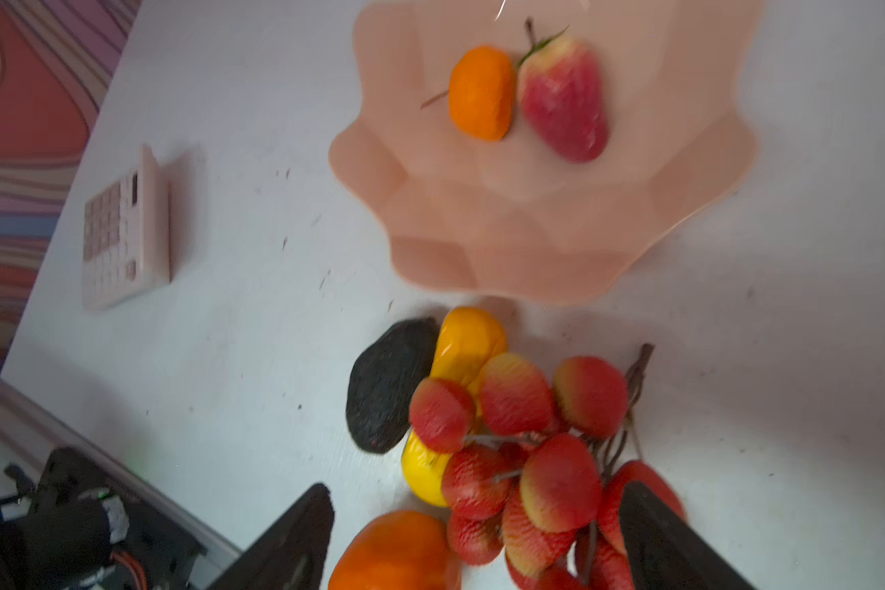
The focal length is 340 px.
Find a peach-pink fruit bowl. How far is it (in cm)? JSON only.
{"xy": [502, 220], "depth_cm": 24.8}
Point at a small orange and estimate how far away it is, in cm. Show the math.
Pixel: (482, 80)
Edge pixels: (448, 88), (514, 96)
Size in pixels = √((514 - 448)² + (96 - 88)²) = 66 px
True size ≈ 4.5 cm
Distance from the camera = focal length · true size / size in pixels = 340 · 4.5 / 66 = 23.2 cm
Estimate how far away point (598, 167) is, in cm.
23.7
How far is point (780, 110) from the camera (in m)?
0.223
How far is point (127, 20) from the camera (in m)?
0.459
